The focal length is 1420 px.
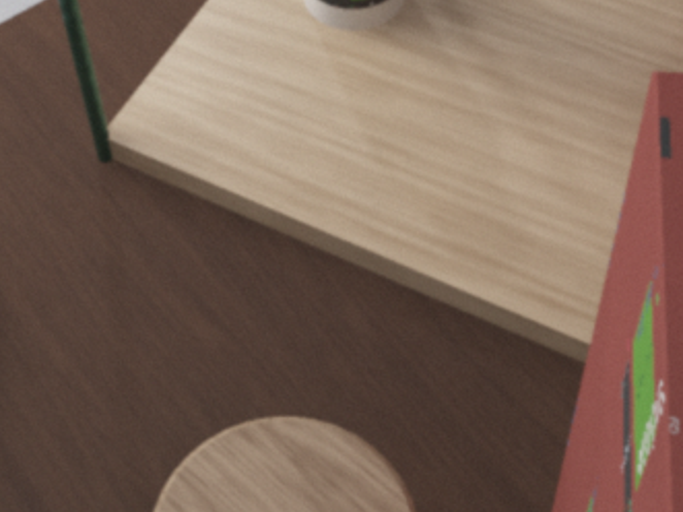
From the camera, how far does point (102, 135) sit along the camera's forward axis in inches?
25.78

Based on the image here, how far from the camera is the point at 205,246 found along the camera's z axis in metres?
0.644

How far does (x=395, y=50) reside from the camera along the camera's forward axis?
0.687 meters

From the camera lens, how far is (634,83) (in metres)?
0.672

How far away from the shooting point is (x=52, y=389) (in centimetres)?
60.5

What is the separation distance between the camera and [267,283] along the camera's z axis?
63.2cm
